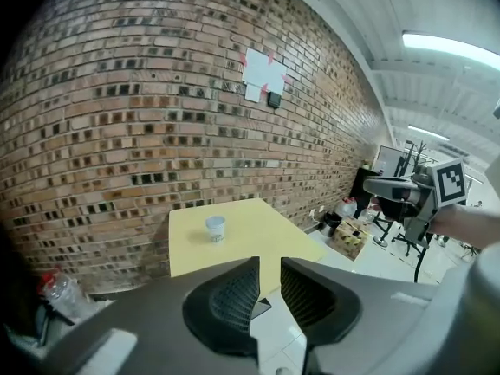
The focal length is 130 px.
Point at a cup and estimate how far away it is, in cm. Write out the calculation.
Pixel: (217, 222)
Endpoints: (215, 216), (215, 242)
Apparent span = 242 − 216 = 26 px
Actual span ≈ 10.5 cm
Depth = focal length × actual span ÷ apparent span = 130 × 10.5 ÷ 26 = 52.5 cm
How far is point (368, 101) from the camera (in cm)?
151.6
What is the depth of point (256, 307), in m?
0.82
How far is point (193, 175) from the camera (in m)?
0.65
